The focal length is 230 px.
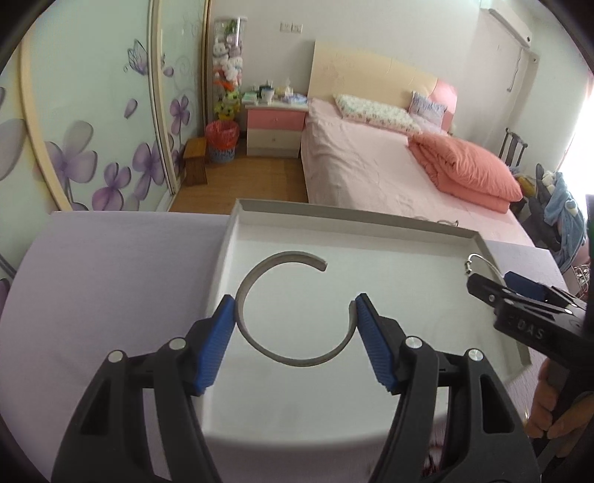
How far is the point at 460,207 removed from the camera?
93.6 cm

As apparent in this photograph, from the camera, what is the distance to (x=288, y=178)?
5.244ft

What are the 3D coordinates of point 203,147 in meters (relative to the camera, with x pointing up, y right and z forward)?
(0.652, -0.633, 1.381)

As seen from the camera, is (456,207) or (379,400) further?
(456,207)

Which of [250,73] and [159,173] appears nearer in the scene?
[159,173]

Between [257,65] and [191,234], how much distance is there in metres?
1.886

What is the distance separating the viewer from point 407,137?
142.5 centimetres

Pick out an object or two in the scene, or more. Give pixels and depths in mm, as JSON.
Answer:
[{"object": "wide grey open cuff", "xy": [293, 362], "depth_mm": 103}, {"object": "counter", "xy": [111, 282], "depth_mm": 171}]

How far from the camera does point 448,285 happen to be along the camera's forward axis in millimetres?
221

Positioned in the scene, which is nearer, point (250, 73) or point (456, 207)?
point (456, 207)

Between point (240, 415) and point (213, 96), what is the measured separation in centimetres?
203.6

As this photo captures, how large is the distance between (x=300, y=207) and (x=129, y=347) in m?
0.211

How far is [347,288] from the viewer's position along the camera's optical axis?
0.676ft

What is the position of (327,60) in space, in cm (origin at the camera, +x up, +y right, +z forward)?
(145.7, 25.3, 138.7)

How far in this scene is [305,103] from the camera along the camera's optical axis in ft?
4.970

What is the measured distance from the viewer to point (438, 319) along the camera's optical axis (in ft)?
0.628

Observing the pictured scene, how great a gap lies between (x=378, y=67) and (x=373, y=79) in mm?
132

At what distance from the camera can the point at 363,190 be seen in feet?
2.815
